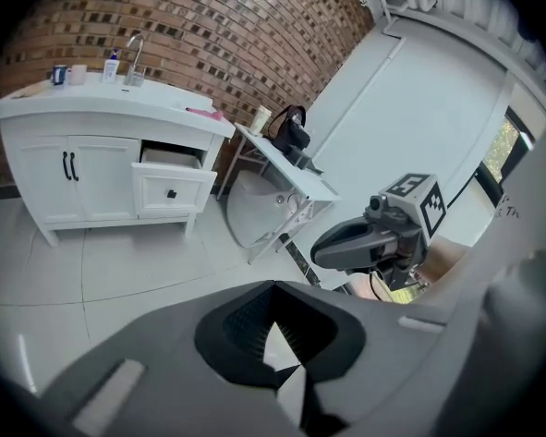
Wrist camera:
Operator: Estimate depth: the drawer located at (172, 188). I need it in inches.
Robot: 17.5 inches
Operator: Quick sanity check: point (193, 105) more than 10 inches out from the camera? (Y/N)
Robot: Y
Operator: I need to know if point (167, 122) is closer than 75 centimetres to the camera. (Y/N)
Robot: Y
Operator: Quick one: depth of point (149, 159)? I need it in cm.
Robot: 47.5 centimetres
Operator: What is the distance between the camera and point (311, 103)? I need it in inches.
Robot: 47.8 inches
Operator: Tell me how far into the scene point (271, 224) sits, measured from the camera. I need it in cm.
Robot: 90.7 centimetres
